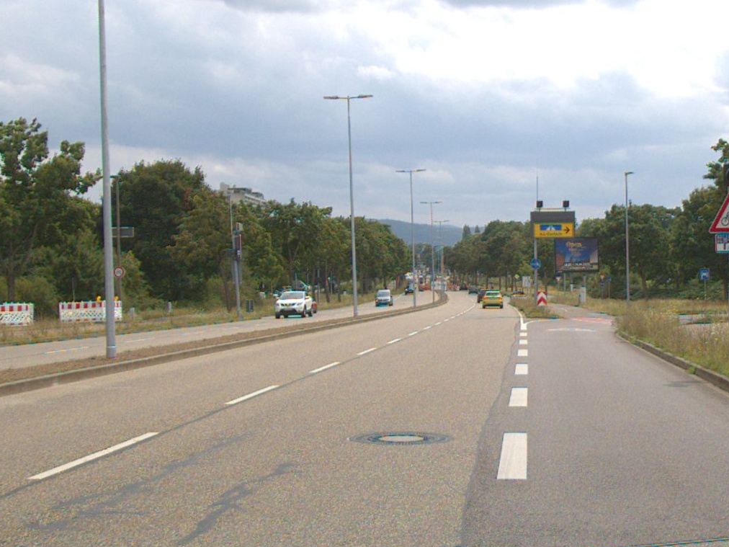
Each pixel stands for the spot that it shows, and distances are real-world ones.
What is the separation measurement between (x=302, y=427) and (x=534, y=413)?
3.04 meters

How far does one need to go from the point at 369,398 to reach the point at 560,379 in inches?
194

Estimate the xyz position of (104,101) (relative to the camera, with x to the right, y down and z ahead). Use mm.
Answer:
(-5039, -3183, 23460)

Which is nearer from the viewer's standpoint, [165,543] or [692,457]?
[165,543]

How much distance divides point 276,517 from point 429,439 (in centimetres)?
406

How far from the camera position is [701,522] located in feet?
24.6

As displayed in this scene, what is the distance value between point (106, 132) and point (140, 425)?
36.6ft

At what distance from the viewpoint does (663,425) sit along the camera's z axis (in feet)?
42.5

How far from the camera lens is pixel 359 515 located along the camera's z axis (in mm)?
7949

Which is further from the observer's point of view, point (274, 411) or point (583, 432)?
point (274, 411)

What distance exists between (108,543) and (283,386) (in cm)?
1147

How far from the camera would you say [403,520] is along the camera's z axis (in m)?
7.70

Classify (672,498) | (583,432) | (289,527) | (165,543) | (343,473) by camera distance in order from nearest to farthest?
1. (165,543)
2. (289,527)
3. (672,498)
4. (343,473)
5. (583,432)

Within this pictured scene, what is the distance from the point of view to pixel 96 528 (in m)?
7.63

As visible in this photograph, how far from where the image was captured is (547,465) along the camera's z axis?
10.0 metres

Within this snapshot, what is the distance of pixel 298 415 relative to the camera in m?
14.4

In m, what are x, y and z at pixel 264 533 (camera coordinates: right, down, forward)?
(-0.61, 1.54, 7.37)

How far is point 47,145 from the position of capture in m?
73.2

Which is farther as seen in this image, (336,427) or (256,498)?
(336,427)

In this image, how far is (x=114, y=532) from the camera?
751 cm

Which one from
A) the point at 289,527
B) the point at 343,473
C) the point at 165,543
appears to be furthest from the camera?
the point at 343,473

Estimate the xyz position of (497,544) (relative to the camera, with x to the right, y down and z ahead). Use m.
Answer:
(0.80, 1.55, 6.95)

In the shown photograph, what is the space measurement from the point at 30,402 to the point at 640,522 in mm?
11233
